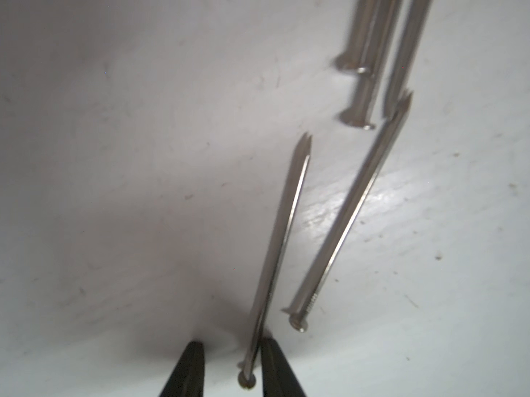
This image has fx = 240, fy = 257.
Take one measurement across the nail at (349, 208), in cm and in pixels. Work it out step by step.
Actual span ≈ 6.6 cm
Edge pixels: (294, 327), (402, 99)
Span in pixels = √((402 − 294)² + (327 − 99)²) = 252 px
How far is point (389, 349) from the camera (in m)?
0.08
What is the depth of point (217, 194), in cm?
6.5
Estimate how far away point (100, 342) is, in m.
0.08
